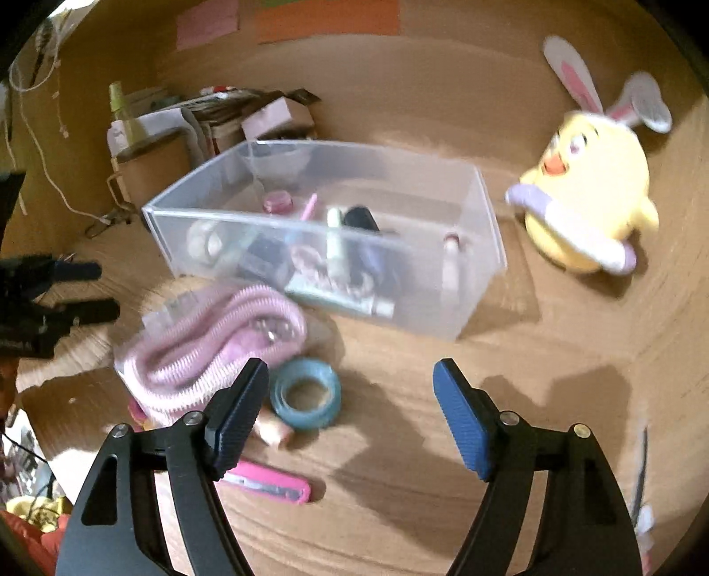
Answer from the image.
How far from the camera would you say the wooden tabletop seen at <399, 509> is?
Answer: 10.8 centimeters
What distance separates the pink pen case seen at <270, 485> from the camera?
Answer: 11.1 centimeters
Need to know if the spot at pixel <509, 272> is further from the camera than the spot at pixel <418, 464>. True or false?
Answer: true
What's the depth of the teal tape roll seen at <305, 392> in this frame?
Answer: 15.7 centimeters
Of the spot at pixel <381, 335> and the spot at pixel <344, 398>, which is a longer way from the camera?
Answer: the spot at pixel <381, 335>
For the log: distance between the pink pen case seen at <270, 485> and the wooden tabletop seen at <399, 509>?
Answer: 6.8 centimeters
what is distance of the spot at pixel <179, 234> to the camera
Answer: 18.0 centimeters
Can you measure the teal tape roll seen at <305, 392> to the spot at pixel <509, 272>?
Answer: 21.2 centimeters
